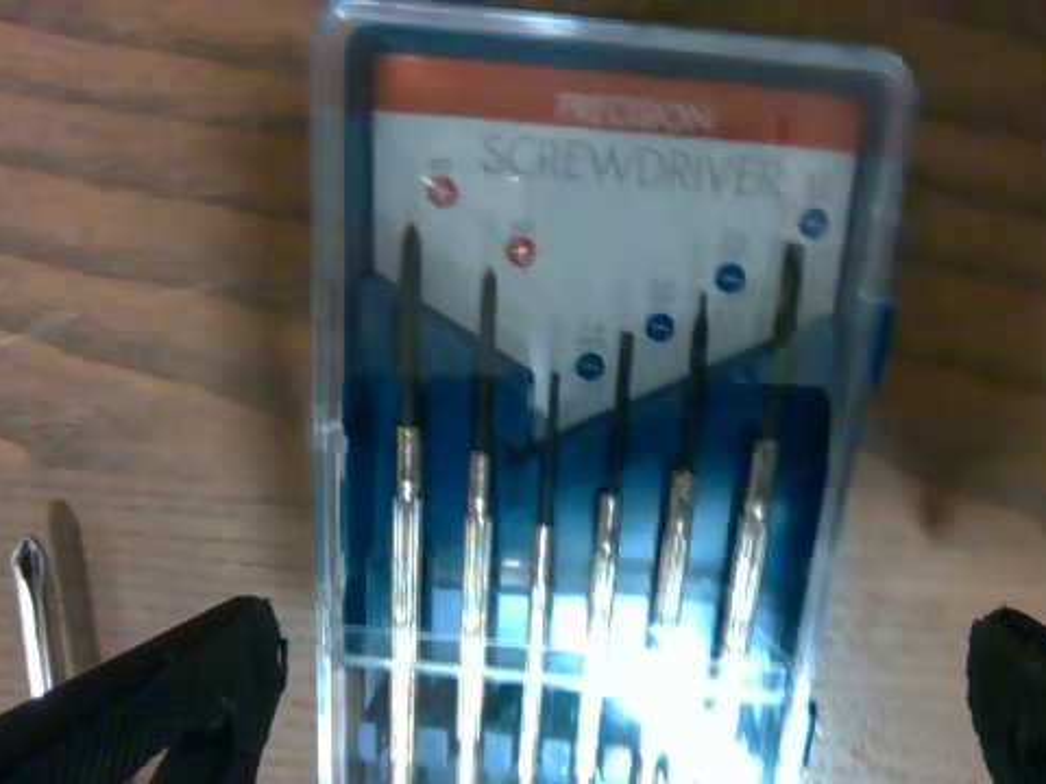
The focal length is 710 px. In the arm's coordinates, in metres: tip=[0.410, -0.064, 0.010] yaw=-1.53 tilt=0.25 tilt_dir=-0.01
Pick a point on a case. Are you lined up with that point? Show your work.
Case: pixel (606, 186)
Spot straight below the gripper: (621, 611)
Gap right in the image ≈ -0.003 m
Gap up in the image ≈ 0.060 m
Image right, in the arm's axes = (cos(yaw), sin(yaw)) = (cos(-1.53), sin(-1.53)) = (0.041, -0.999)
Image up, in the arm's axes = (-sin(yaw), cos(yaw)) = (0.999, 0.041)
Move = gap right * image right + gap up * image up = -0.003 * (0.041, -0.999) + 0.060 * (0.999, 0.041) = (0.060, 0.005) m
Goal = tip + move = (0.410, -0.064) + (0.060, 0.005) = (0.470, -0.059) m
Distance to move = sqrt(0.060^2 + 0.005^2) = 0.060 m
Lined up (within 0.02 m)? 0.060 >= 0.02, so no
